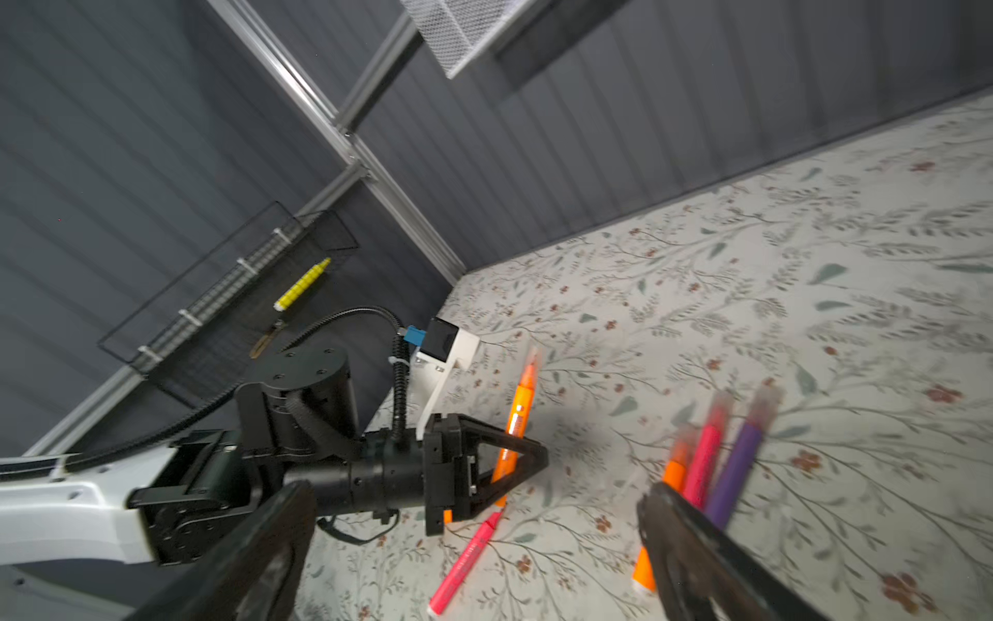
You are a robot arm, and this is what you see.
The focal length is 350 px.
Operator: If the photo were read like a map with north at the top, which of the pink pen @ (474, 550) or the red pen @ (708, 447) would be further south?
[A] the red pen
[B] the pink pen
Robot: B
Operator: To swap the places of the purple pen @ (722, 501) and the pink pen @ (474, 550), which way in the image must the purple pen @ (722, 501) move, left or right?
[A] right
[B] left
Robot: B
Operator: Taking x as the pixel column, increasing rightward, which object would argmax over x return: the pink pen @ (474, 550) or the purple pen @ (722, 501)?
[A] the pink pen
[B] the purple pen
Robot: B
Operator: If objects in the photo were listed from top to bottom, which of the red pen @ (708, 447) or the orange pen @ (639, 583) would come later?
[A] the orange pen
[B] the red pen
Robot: A
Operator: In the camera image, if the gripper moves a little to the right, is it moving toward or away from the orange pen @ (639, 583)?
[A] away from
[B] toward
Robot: B
